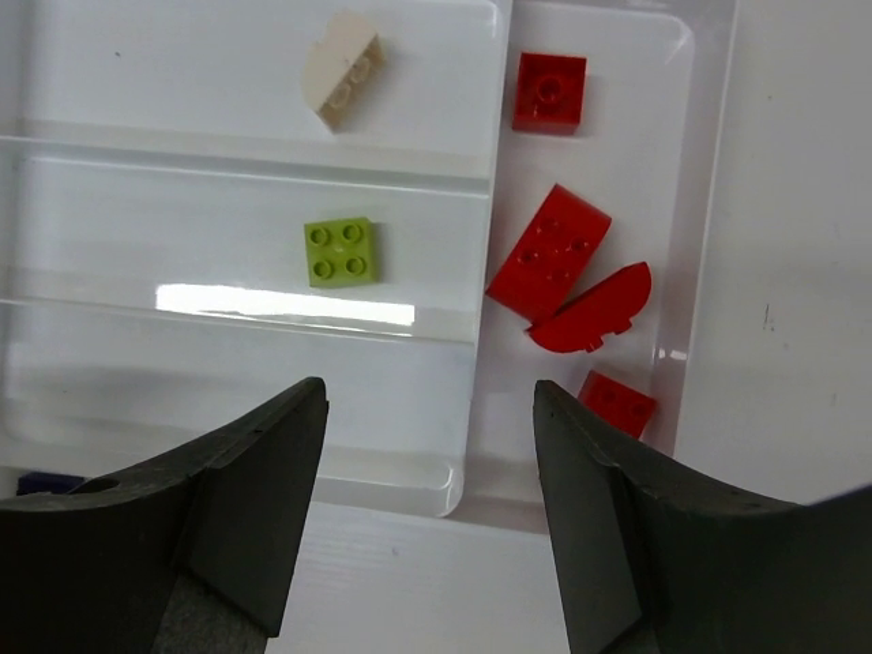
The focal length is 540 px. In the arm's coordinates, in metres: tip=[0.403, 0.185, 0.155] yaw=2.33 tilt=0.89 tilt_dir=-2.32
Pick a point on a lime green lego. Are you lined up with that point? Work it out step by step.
Lime green lego: at (341, 245)
Where the gripper would land if lowered vertically: (458, 364)
Error right in the picture: about -0.056 m
Error up in the picture: about 0.059 m
Picture right, in the arm's axes = (cos(yaw), sin(yaw)) = (cos(2.33), sin(2.33)) = (-0.688, 0.725)
Picture up, in the arm's axes = (-sin(yaw), cos(yaw)) = (-0.725, -0.688)
Move = error right * picture right + error up * picture up = -0.056 * (-0.688, 0.725) + 0.059 * (-0.725, -0.688) = (-0.004, -0.081) m
Goal = tip + move = (0.403, 0.185) + (-0.004, -0.081) = (0.399, 0.104) m
Length of the move = sqrt((-0.004)^2 + (-0.081)^2) = 0.081 m
Lined up (within 0.02 m)? 0.081 >= 0.02, so no
